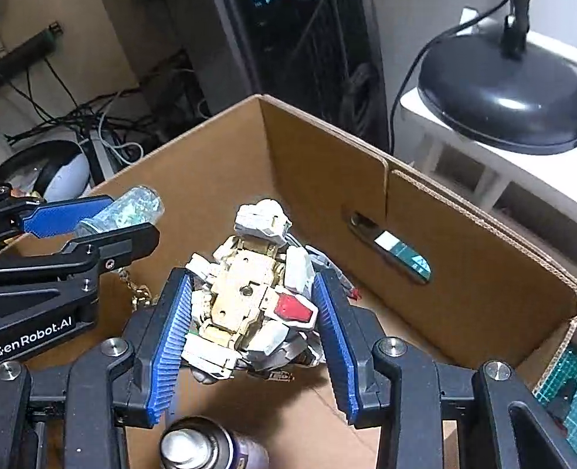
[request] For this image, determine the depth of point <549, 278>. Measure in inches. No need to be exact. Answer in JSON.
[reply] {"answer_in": 5}
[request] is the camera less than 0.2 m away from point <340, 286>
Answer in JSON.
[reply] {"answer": true}
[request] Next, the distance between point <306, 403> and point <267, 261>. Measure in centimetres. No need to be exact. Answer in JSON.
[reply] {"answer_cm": 19}
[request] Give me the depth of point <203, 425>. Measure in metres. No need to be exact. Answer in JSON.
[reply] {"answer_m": 0.17}
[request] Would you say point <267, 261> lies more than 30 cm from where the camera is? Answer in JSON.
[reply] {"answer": false}
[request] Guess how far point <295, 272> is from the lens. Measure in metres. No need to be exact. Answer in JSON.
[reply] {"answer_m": 0.11}
